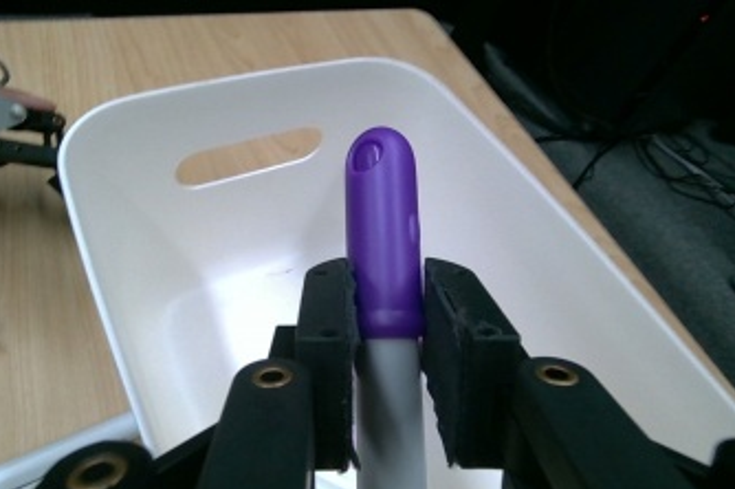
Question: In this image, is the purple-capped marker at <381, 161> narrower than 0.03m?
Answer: yep

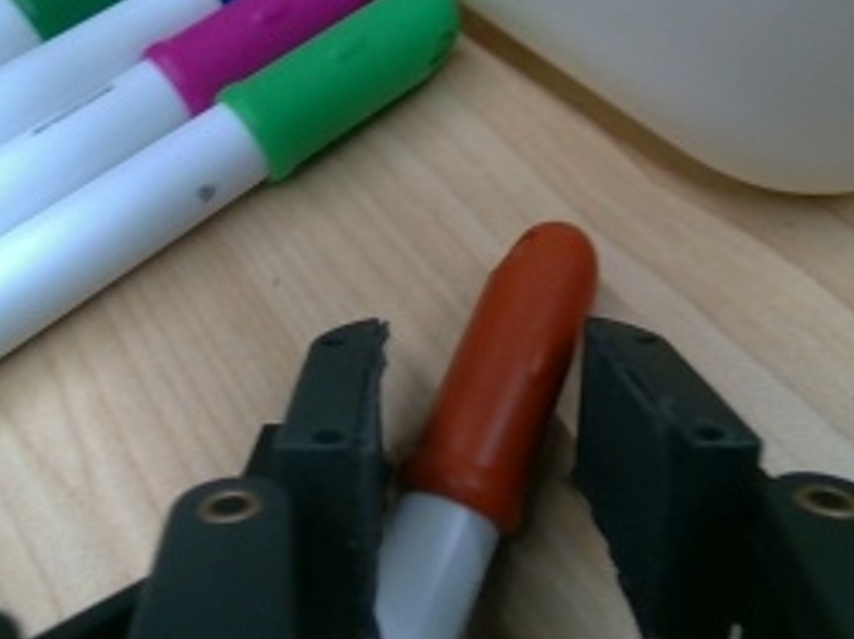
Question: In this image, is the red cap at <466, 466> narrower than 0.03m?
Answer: yep

